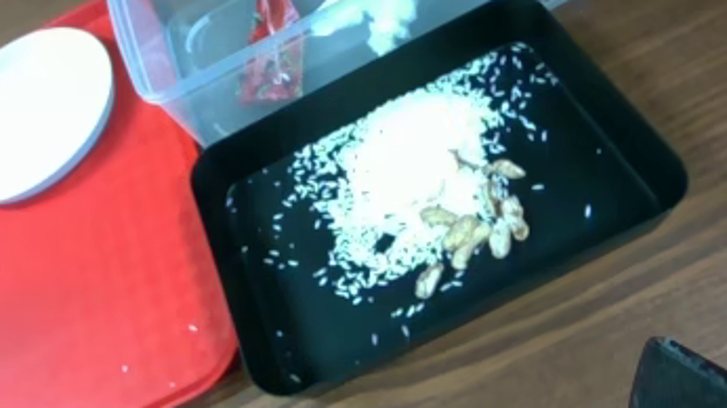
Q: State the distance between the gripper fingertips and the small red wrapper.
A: 37.3 centimetres in a straight line.
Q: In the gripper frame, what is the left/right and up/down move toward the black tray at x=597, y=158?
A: Move 18.0 centimetres to the right and 12.7 centimetres down.
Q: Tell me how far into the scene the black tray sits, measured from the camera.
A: I'd say 42.2 centimetres.
